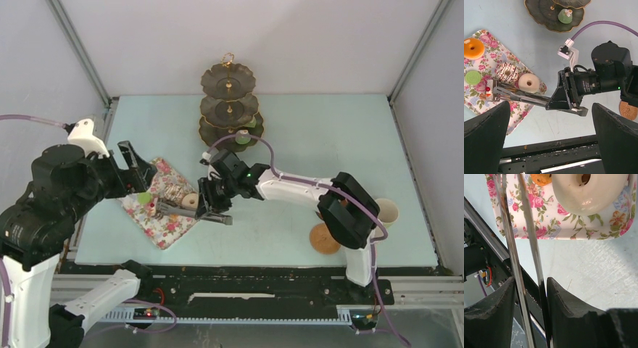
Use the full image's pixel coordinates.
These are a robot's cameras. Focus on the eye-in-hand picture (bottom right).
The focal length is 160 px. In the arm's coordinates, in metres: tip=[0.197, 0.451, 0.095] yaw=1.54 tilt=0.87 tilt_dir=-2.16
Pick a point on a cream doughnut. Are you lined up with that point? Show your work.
Cream doughnut: pixel (588, 192)
Going straight down, the gripper lands at: (578, 253)
Error right in the image ≈ 0.021 m
Error up in the image ≈ 0.075 m
Image right, in the arm's axes = (cos(yaw), sin(yaw)) = (cos(1.54), sin(1.54)) = (0.031, 1.000)
Image up, in the arm's axes = (-sin(yaw), cos(yaw)) = (-1.000, 0.031)
Move = error right × image right + error up × image up = 0.021 × (0.031, 1.000) + 0.075 × (-1.000, 0.031) = (-0.074, 0.023) m
Goal = tip + move = (0.197, 0.451) + (-0.074, 0.023) = (0.123, 0.474) m
Length of the move = √((-0.074)² + 0.023²) = 0.077 m
Lined up (within 0.02 m)? 0.077 ≥ 0.02, so no
